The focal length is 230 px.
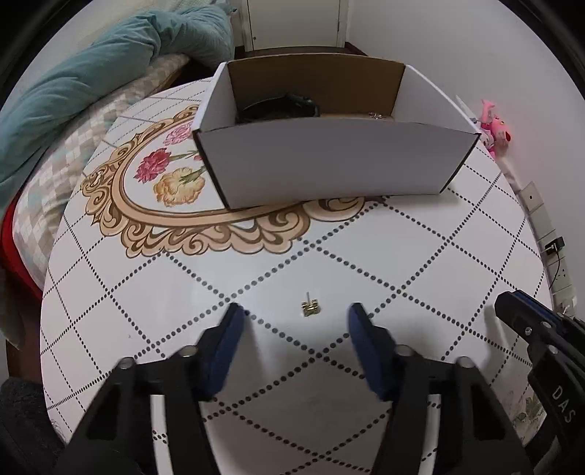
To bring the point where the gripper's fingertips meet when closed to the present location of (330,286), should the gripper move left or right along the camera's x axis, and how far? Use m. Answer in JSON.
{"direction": "right", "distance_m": 0.022}

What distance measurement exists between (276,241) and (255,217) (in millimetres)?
24

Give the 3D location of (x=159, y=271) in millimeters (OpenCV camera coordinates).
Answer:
(-96, 17, 138)

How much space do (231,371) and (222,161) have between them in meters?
0.120

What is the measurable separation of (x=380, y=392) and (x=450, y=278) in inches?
4.39

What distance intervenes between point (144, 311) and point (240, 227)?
0.093 meters

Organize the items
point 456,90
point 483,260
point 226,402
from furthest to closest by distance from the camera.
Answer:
point 456,90
point 483,260
point 226,402

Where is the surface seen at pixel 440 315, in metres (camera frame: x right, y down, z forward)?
(0.097, 0.045, 0.122)

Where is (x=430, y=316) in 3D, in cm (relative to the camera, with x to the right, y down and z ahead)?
(8.9, 4.5, 12.3)

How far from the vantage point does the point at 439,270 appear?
0.135 m

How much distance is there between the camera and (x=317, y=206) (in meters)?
0.157

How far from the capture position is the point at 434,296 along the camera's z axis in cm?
12.8

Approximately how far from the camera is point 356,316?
4.06 inches

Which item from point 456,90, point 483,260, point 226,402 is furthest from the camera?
point 456,90

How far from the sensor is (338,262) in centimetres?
14.0

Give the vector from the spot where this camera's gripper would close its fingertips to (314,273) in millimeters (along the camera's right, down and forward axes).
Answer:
(12, -19, 7)

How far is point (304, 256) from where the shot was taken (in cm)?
14.2

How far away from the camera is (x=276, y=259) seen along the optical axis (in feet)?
0.463

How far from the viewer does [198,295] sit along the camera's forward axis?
0.432ft

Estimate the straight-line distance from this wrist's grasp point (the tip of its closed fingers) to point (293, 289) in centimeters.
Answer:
1.0

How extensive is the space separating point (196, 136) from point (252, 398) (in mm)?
145

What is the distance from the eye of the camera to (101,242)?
5.87 inches

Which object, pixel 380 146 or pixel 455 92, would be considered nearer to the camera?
pixel 380 146

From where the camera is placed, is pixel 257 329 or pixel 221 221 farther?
pixel 221 221

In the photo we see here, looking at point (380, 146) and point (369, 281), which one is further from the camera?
point (369, 281)

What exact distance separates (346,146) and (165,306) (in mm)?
150

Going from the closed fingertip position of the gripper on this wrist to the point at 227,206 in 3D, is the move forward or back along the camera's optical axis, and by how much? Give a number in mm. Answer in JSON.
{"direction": "forward", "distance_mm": 23}
